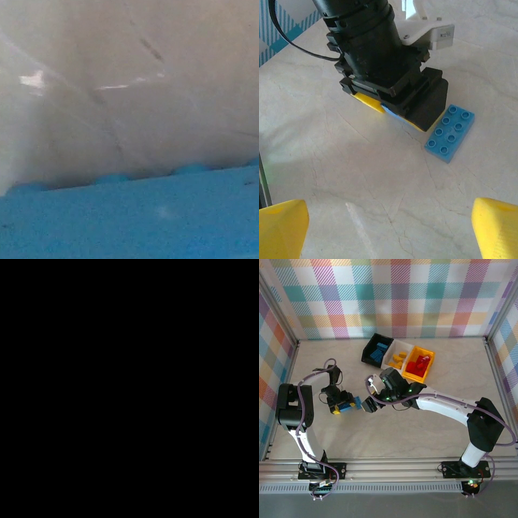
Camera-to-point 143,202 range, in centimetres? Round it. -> 7cm.
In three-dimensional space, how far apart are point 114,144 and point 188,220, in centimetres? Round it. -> 2cm.
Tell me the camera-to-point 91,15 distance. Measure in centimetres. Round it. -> 6cm.
